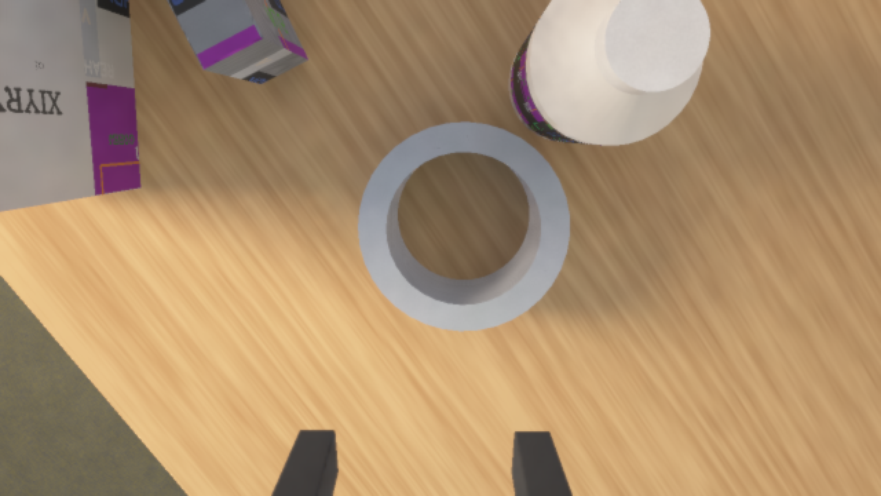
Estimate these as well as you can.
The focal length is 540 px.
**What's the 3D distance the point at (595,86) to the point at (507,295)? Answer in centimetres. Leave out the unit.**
12.1

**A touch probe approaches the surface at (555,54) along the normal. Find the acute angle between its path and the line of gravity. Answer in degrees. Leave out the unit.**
57

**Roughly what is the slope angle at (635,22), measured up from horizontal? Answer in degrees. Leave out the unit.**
0

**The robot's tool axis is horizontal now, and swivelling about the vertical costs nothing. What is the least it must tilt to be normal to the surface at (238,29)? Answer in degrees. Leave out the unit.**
90

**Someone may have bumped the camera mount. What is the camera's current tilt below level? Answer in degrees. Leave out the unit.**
78

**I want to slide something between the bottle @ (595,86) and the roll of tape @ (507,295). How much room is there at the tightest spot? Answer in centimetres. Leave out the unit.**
0.9

